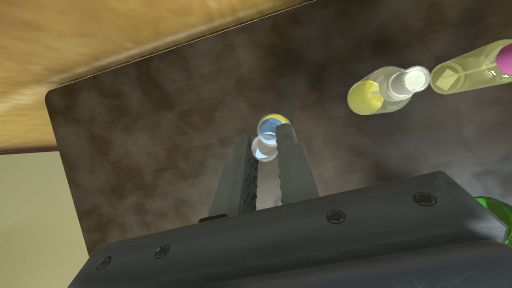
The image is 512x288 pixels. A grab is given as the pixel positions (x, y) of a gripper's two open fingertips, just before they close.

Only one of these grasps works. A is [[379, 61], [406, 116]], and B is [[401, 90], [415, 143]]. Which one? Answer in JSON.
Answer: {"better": "A", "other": "finger_hits_object"}

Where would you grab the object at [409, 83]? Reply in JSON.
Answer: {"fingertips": [[384, 61], [402, 114]]}

